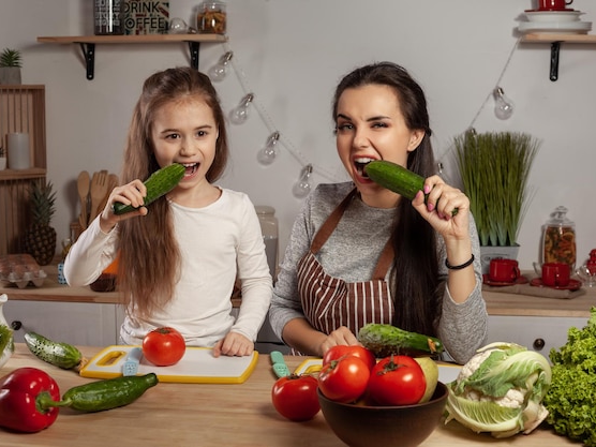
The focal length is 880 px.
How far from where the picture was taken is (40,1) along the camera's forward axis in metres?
3.73

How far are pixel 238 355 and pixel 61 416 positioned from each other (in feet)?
1.50

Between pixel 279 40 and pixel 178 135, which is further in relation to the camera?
pixel 279 40

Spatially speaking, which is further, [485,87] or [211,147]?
[485,87]

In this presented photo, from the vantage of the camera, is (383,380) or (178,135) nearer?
(383,380)

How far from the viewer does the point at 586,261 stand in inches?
140

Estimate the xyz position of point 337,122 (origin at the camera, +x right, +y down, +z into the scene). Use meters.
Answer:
(0.10, -0.25, 2.20)

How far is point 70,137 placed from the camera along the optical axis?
385cm

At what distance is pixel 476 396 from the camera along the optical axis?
145 cm

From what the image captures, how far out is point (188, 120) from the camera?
2.24 meters

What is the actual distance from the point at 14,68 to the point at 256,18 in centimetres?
103

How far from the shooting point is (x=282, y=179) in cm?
369

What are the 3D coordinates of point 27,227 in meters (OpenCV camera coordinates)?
(-1.17, 0.02, 3.78)

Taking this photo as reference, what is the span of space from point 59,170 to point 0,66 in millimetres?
510

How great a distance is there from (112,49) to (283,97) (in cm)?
78

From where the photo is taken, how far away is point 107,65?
3.77 metres

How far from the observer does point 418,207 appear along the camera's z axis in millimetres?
1842

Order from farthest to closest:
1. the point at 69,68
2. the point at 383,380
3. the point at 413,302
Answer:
the point at 69,68 → the point at 413,302 → the point at 383,380

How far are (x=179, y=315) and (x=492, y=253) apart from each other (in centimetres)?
154

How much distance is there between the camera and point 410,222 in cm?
217

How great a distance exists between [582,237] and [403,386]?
8.28 feet

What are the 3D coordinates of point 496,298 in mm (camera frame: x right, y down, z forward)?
(696, 263, 3076)

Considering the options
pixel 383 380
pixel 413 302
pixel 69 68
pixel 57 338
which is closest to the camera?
pixel 383 380
